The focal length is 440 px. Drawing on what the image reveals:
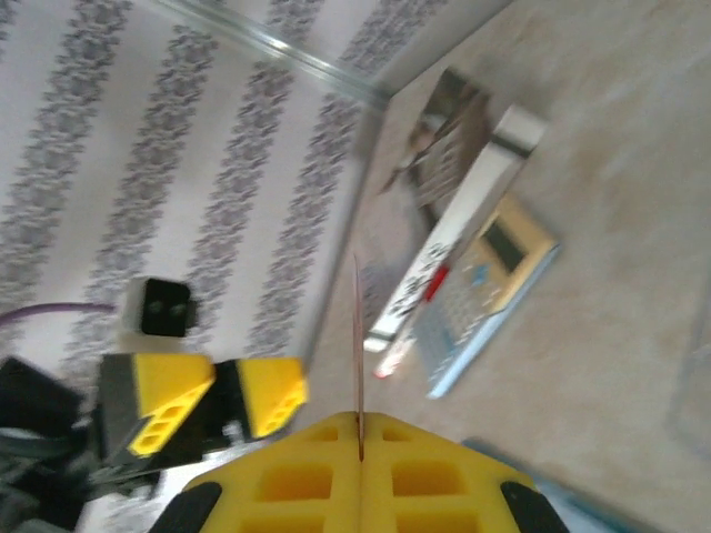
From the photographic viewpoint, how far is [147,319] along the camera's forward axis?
0.303 m

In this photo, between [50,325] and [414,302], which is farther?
[50,325]

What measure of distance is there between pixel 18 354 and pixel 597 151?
0.792 meters

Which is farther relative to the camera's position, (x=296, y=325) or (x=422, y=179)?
(x=296, y=325)

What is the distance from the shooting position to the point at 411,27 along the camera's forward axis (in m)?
0.611

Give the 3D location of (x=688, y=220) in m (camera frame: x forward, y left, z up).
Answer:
(0.225, -0.173, 0.027)

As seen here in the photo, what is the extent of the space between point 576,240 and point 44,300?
0.726 meters

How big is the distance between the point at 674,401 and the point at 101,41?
829mm

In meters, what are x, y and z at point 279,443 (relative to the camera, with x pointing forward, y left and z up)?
(0.076, 0.013, -0.030)

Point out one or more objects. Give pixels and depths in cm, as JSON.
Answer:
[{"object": "silver-gold pocket calculator", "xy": [489, 278], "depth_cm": 33.9}]

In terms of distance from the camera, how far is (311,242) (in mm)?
804

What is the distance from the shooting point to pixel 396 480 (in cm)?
7.0

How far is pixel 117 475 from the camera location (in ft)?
0.765

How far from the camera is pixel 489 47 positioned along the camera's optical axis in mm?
486

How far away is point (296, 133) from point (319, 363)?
1.333 feet

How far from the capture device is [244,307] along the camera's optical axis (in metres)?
0.768

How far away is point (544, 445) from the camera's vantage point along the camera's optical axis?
26.7 cm

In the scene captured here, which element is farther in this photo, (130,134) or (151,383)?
(130,134)
